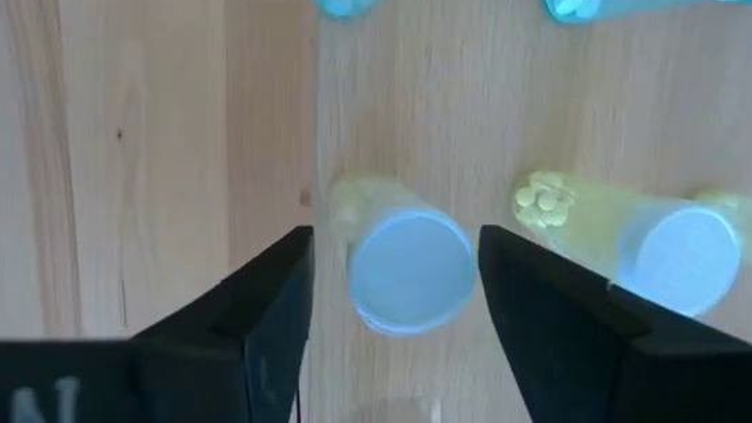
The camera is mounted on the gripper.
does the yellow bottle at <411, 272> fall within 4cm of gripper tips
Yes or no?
Yes.

